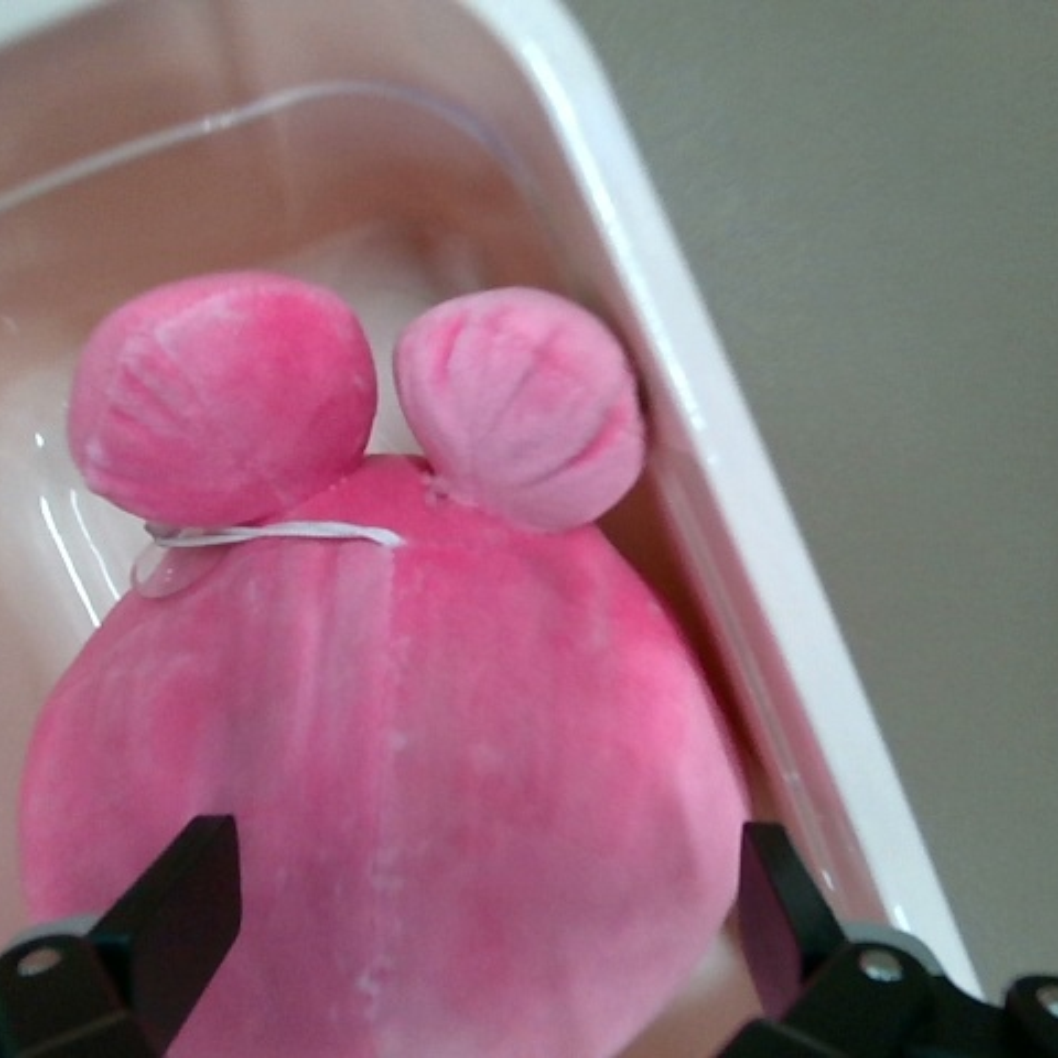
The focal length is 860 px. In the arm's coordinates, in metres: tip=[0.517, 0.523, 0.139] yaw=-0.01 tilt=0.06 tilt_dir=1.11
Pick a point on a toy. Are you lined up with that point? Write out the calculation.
Toy: at (397, 730)
Going straight down, the gripper lands at: (499, 822)
Error right in the picture ≈ -0.020 m
Error up in the picture ≈ 0.019 m
Picture right, in the arm's axes = (cos(yaw), sin(yaw)) = (cos(-0.01), sin(-0.01)) = (1.000, -0.010)
Picture up, in the arm's axes = (-sin(yaw), cos(yaw)) = (0.010, 1.000)
Move = error right × picture right + error up × picture up = -0.020 × (1.000, -0.010) + 0.019 × (0.010, 1.000) = (-0.020, 0.019) m
Target = tip + move = (0.517, 0.523) + (-0.020, 0.019) = (0.497, 0.542) m
Distance to move = √((-0.020)² + 0.019²) = 0.028 m
Lined up (within 0.02 m)? 0.028 ≥ 0.02, so no
